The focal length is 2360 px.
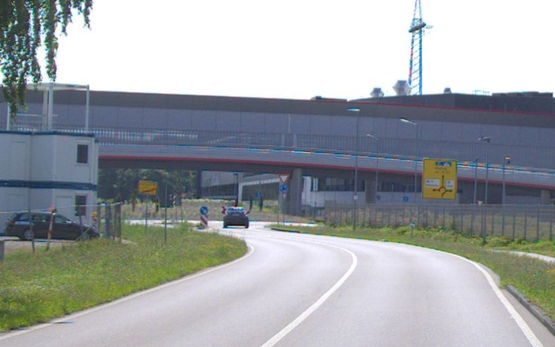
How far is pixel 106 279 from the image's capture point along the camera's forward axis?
142 feet

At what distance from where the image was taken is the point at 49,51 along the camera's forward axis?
4187cm

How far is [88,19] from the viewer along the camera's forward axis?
42.4 metres

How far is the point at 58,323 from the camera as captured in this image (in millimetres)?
31407

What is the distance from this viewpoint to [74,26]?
139ft

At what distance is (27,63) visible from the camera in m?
42.0
